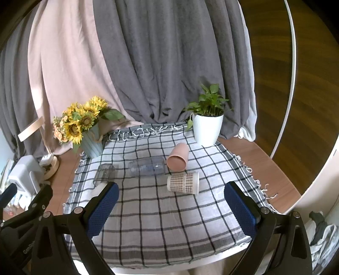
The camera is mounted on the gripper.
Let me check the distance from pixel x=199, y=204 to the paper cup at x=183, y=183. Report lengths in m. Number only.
0.083
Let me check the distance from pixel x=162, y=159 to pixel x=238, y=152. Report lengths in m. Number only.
0.344
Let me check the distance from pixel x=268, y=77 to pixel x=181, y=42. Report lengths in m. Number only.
0.427
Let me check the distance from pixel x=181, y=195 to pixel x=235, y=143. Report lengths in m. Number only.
0.395
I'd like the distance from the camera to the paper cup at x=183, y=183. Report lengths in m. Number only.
0.360
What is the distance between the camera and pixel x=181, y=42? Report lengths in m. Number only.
0.468
